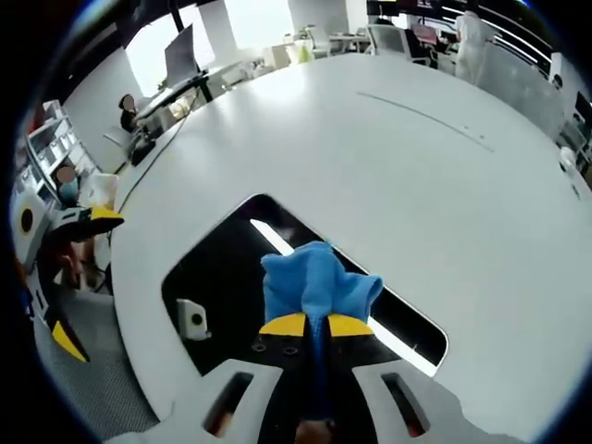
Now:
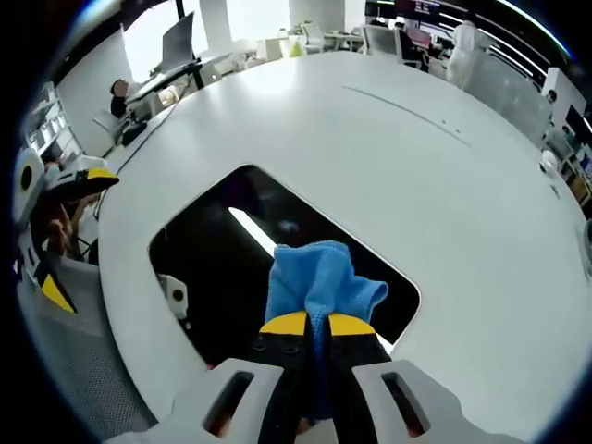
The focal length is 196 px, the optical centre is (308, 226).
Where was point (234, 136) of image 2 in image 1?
[245, 157]
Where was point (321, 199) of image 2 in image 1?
[342, 232]
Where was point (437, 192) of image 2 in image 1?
[464, 214]
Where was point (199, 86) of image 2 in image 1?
[207, 98]
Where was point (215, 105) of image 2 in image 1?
[225, 120]
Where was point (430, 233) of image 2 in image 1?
[458, 263]
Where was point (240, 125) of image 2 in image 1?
[250, 143]
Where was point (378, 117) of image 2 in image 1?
[397, 126]
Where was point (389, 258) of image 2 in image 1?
[416, 297]
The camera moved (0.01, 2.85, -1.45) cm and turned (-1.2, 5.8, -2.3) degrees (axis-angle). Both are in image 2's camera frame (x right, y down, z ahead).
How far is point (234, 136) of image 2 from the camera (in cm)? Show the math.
Match in image 1: (245, 157)
Lens distortion: too large to triangulate
Depth: about 25.9 cm
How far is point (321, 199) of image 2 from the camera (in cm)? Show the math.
Match in image 1: (342, 232)
Lens distortion: small
With the camera's turn undone = (342, 232) rotated by (1.2, -5.8, 2.3) degrees = (322, 229)
Shift in y = 229 - 199 = 30 px
Pixels from centre = 229 - 226 = 3 px
Depth = (focal length * move down - pixels from centre * move ahead) / shift = (196 * 2.85 - 3 * (-1.45)) / 30 = (558.6 - (-4.35)) / 30 = 562.95 / 30 = 18.8 cm
